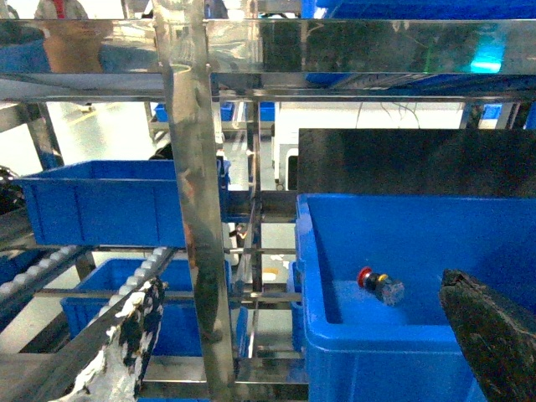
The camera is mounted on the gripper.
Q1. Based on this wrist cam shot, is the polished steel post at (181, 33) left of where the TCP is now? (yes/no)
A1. Yes.

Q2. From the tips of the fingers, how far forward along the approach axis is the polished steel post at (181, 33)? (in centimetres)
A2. I'd say 19.1 cm.

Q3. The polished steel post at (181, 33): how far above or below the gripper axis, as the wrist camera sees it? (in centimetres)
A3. That's 5.6 cm up, gripper frame.

